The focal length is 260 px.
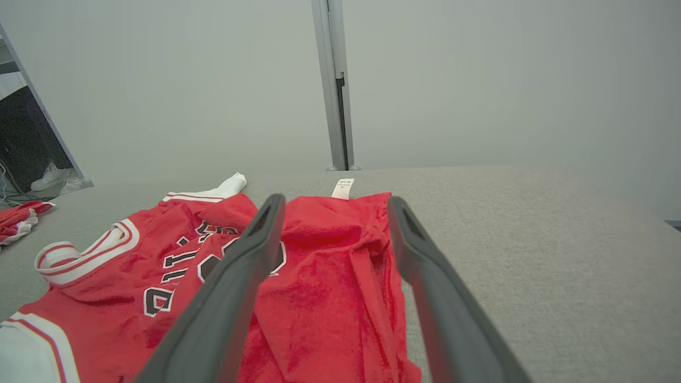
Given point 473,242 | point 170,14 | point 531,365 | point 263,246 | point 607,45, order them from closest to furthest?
1. point 263,246
2. point 531,365
3. point 473,242
4. point 607,45
5. point 170,14

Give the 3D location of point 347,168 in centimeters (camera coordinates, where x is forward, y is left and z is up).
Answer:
(80.2, -2.9, 6.7)

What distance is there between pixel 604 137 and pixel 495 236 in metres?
0.63

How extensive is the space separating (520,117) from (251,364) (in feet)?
2.45

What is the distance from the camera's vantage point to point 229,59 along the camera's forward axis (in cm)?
66.6

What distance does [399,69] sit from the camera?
2.043ft

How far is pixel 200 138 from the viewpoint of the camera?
0.80m

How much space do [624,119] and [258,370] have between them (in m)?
0.91

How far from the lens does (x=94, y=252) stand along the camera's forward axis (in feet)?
0.84

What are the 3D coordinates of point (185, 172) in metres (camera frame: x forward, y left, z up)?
(0.868, 0.510, 0.061)

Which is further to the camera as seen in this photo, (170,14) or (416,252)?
(170,14)

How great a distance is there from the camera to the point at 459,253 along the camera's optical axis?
10.10 inches

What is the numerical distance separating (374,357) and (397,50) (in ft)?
2.06

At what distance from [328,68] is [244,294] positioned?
66.6 centimetres

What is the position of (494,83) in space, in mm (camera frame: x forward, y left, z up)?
(603, -371, 252)

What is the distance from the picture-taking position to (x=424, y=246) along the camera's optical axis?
0.267 feet

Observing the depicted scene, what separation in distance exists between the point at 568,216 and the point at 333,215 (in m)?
0.27

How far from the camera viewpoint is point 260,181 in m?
0.47

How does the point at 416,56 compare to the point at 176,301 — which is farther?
the point at 416,56

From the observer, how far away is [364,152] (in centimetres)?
74.4

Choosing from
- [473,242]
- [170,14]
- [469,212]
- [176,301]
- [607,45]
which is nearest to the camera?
[176,301]

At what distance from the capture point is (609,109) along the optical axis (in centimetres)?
58.4
